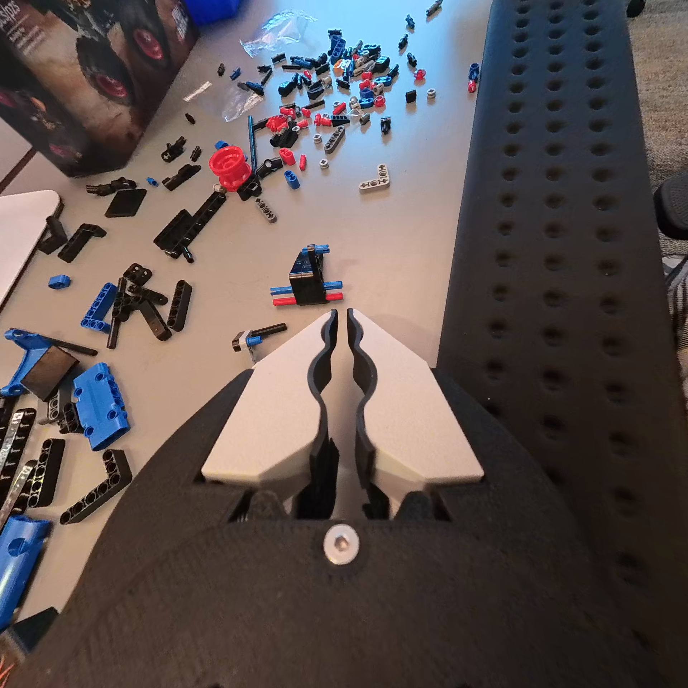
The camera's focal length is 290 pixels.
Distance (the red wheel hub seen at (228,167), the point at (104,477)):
0.246 m
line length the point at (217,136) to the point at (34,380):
0.268 m
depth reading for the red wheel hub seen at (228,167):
0.247 m
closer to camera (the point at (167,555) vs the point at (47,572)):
the point at (167,555)
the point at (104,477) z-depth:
0.174 m
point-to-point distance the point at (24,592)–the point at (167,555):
0.208 m
